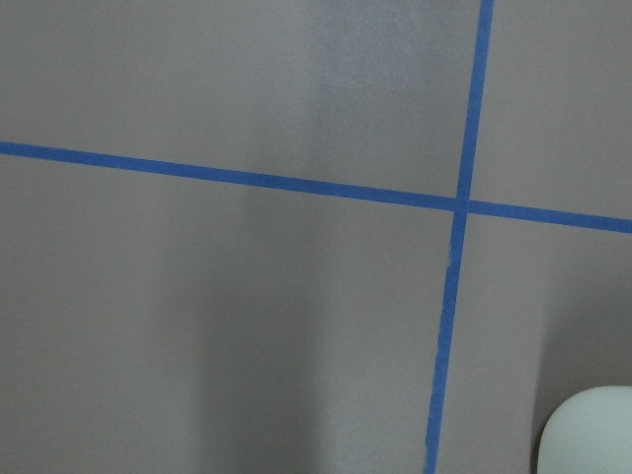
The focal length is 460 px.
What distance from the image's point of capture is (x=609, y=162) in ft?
1.120

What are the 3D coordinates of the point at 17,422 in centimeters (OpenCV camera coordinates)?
(-23.4, 14.5, 35.4)

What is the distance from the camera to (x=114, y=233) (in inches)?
14.05

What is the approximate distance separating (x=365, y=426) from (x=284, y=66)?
0.282 m

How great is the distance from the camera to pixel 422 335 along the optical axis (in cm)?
34.2

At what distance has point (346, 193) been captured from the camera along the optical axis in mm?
350

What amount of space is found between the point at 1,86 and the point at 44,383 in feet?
0.788

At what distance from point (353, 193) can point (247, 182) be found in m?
0.082

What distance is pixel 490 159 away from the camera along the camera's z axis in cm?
34.6

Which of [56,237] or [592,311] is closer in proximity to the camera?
[592,311]

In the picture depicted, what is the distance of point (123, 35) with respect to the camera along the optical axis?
1.195 feet

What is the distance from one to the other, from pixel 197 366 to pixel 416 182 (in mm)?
219

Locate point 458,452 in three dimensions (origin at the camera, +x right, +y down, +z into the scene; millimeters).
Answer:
(104, 160, 336)

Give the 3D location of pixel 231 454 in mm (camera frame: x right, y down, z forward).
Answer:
(-65, 166, 344)

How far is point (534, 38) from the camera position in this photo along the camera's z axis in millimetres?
348

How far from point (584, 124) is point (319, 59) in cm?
20.7

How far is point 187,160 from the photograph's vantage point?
14.05 inches

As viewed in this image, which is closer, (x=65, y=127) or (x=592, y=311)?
(x=592, y=311)

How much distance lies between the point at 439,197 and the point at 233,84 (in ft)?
0.600

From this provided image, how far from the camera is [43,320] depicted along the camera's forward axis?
356 mm
